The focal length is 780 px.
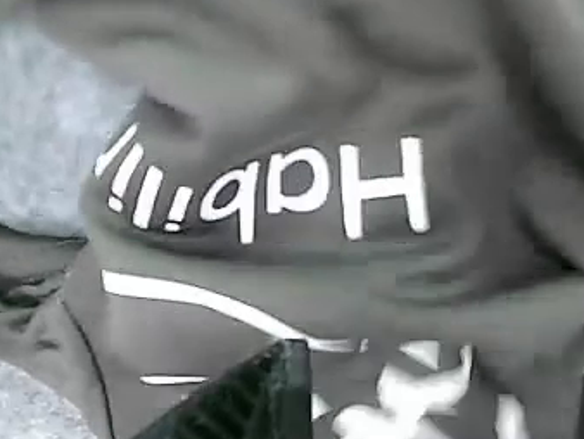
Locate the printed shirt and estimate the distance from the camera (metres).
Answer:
(386, 89), 0.152 metres

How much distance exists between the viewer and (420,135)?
6.07 inches

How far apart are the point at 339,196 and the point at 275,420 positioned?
0.055 meters

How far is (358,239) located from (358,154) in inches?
0.69

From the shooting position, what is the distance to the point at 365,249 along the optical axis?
6.37 inches

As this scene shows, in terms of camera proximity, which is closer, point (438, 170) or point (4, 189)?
point (438, 170)

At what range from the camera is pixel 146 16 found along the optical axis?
147 millimetres

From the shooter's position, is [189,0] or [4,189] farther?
[4,189]

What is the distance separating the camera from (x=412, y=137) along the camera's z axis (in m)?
0.154

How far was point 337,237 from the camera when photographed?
0.162 meters

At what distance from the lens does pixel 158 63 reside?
0.150 meters

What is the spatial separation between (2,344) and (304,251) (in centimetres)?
8.3

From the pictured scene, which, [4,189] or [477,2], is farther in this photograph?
[4,189]

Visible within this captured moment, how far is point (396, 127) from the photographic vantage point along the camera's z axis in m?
0.154

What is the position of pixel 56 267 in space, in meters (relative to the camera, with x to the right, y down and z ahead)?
(-0.055, 0.011, 0.191)

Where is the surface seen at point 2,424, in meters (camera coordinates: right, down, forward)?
(-0.079, 0.056, 0.223)

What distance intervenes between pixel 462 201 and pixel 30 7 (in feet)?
0.294

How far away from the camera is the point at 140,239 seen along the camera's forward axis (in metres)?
0.163
